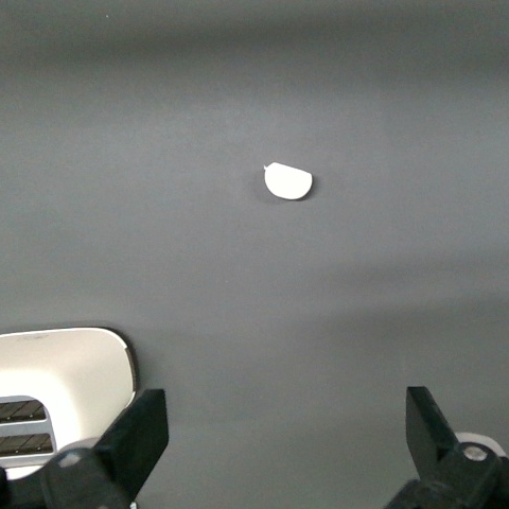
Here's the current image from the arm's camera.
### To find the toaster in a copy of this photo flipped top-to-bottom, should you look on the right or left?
left

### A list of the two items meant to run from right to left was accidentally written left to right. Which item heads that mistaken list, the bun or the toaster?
the toaster

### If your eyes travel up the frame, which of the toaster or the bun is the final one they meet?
the bun

